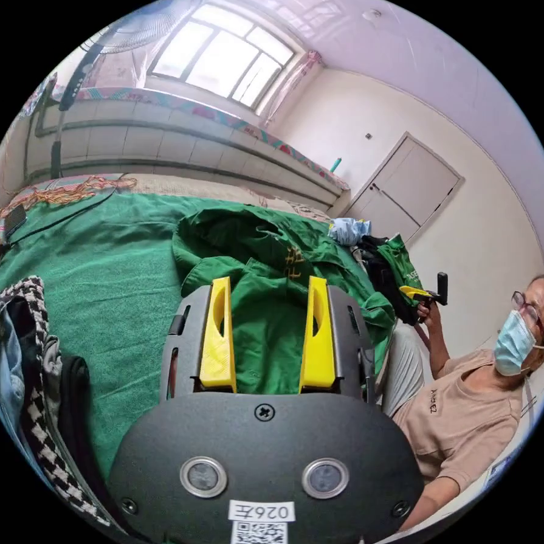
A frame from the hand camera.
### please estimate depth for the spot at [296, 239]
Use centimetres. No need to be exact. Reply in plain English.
Seen from the camera, the spot at [296, 239] lies at a depth of 71 cm.

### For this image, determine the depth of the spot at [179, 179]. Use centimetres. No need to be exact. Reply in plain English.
The spot at [179, 179] has a depth from the camera of 72 cm.

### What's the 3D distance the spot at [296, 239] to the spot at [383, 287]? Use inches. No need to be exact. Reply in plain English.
The vector from the spot at [296, 239] to the spot at [383, 287] has a length of 27 in.

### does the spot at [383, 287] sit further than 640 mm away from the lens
yes

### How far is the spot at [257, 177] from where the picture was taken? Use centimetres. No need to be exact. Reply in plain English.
The estimated depth of the spot at [257, 177] from the camera is 170 cm.

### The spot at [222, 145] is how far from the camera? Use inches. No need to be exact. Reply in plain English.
The spot at [222, 145] is at a depth of 47 in.

